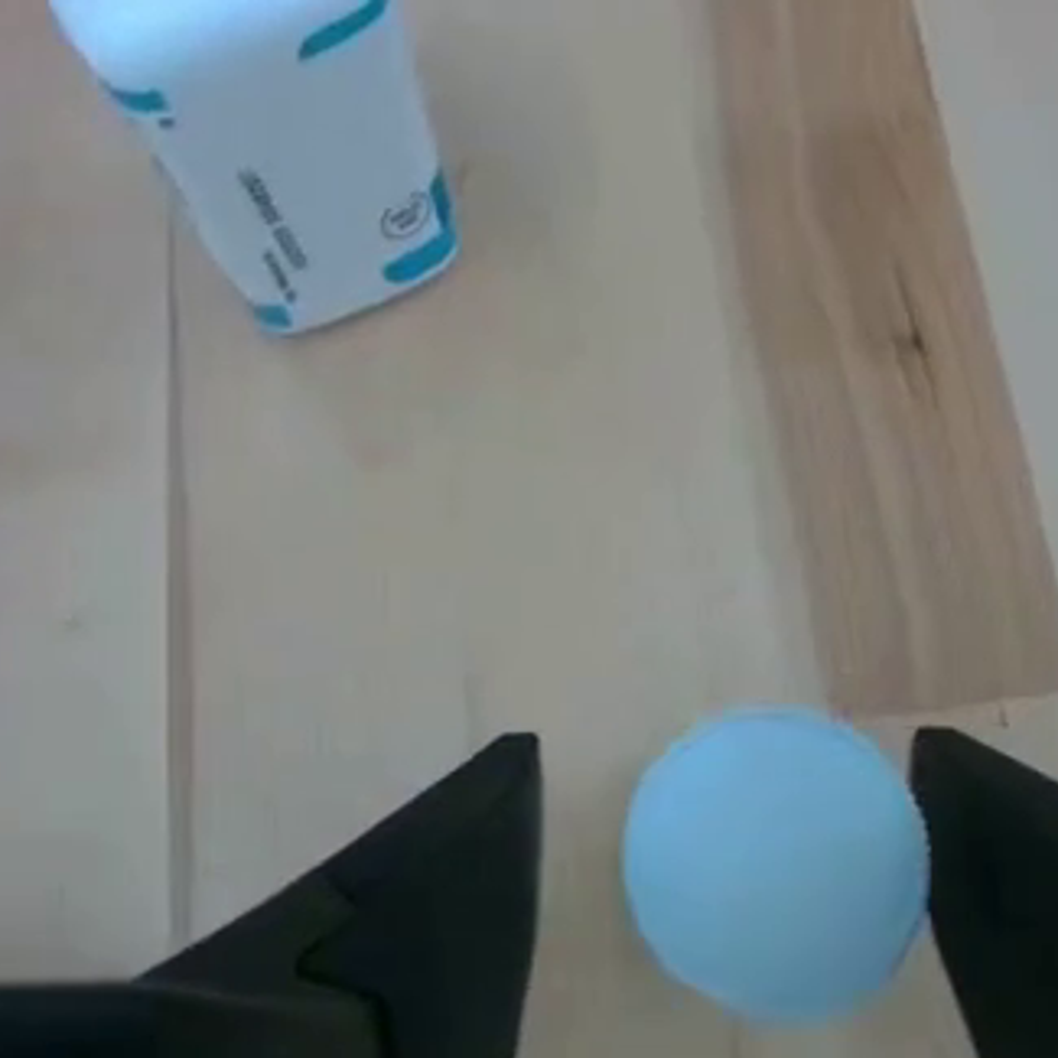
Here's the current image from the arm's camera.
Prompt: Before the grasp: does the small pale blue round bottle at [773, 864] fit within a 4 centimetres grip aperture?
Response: Yes

